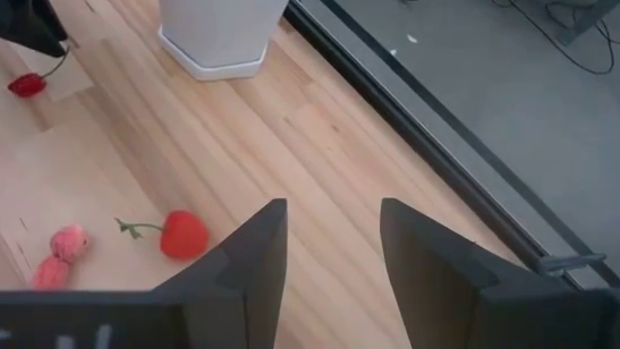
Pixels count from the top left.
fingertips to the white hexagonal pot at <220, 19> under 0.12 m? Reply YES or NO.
NO.
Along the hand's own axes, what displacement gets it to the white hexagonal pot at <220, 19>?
Left 0.087 m, up 0.047 m, forward 0.255 m.
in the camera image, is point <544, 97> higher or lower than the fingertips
Higher.
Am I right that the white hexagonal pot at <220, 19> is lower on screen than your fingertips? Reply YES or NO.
NO.
